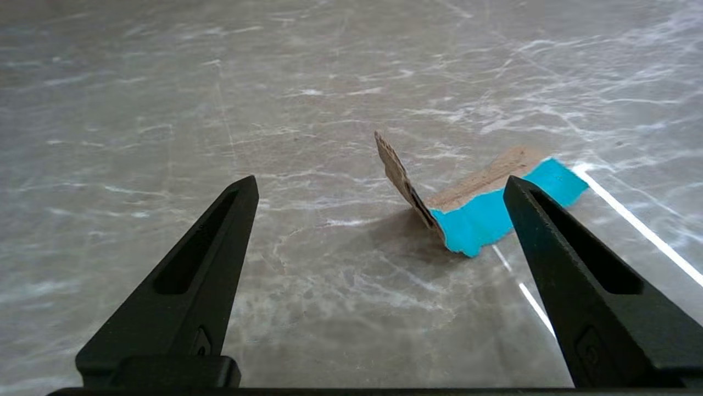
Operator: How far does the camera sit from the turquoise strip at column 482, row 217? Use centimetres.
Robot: The turquoise strip at column 482, row 217 sits about 15.7 centimetres away.
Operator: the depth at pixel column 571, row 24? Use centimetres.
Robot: Somewhere near 29.6 centimetres.
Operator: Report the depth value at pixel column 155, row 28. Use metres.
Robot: 0.354 metres from the camera.
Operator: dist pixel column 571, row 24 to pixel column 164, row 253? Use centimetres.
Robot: Just about 34.9 centimetres.
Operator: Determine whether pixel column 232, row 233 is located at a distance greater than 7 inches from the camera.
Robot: no
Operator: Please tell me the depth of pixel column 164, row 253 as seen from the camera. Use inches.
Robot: About 6.3 inches.
